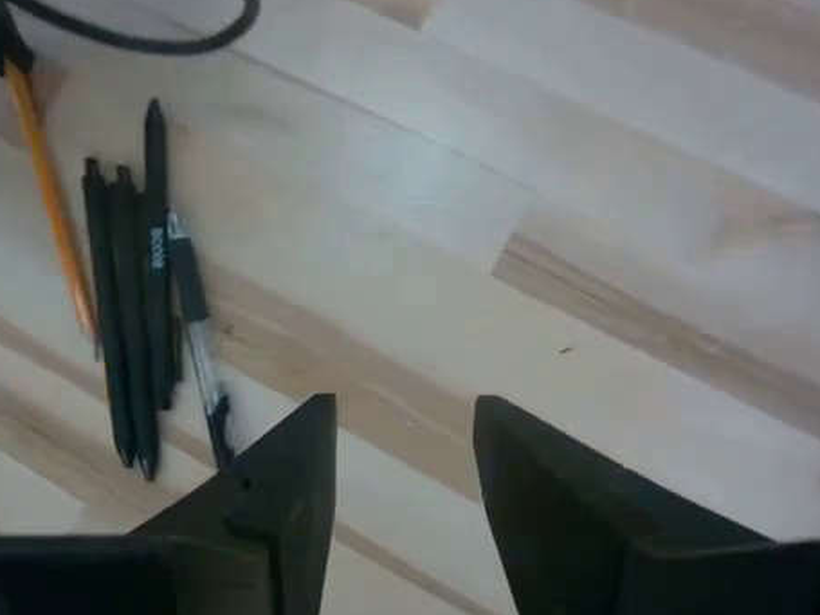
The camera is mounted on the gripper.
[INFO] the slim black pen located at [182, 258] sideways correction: Left by 88 millimetres.
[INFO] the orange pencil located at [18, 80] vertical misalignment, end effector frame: Up by 64 millimetres.
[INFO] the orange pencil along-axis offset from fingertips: 212 millimetres.
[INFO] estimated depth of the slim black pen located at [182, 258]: 270 millimetres.
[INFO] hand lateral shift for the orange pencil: Left by 174 millimetres.
